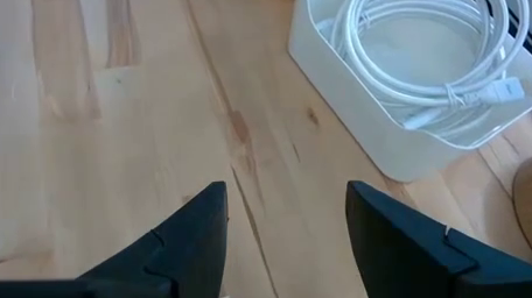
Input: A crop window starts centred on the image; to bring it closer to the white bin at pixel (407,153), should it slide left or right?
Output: right
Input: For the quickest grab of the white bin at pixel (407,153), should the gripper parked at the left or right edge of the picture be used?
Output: right
